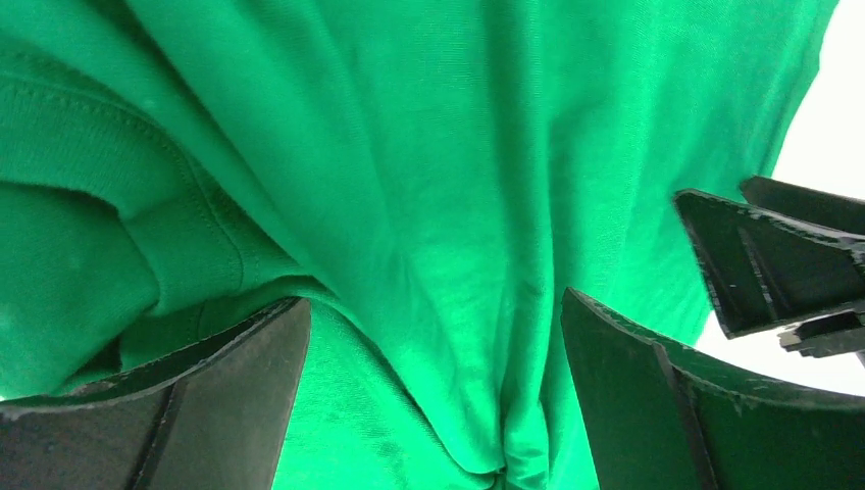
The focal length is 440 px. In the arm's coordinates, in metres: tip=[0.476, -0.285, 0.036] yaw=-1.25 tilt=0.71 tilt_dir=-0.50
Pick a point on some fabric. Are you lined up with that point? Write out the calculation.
Fabric: pixel (412, 162)
Spot straight below the gripper: (406, 278)
Gap right in the image: about 0.004 m
Gap up in the image: about 0.042 m
Image right, in the arm's axes = (cos(yaw), sin(yaw)) = (cos(-1.25), sin(-1.25)) = (0.315, -0.949)
Image up, in the arm's axes = (-sin(yaw), cos(yaw)) = (0.949, 0.315)
Move = gap right * image right + gap up * image up = 0.004 * (0.315, -0.949) + 0.042 * (0.949, 0.315) = (0.041, 0.009) m
Target = tip + move = (0.476, -0.285) + (0.041, 0.009) = (0.517, -0.276) m
Distance to move = sqrt(0.041^2 + 0.009^2) = 0.042 m
Lined up (within 0.02 m)? 0.042 >= 0.02, so no
